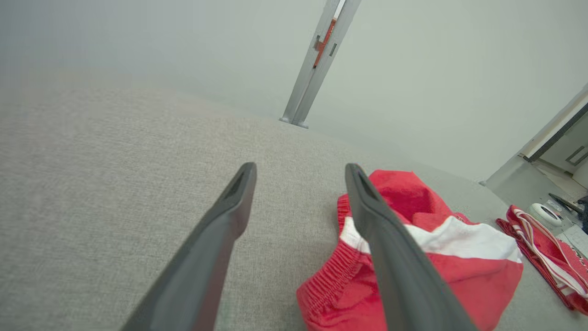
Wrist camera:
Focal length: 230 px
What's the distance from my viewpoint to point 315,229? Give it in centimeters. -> 24 centimeters.
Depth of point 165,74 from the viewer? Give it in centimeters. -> 64 centimeters.
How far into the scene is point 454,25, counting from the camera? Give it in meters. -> 0.62 meters.
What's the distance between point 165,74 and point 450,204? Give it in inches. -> 31 inches.
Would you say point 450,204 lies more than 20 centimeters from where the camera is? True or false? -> True.
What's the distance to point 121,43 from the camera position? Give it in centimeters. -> 57 centimeters.
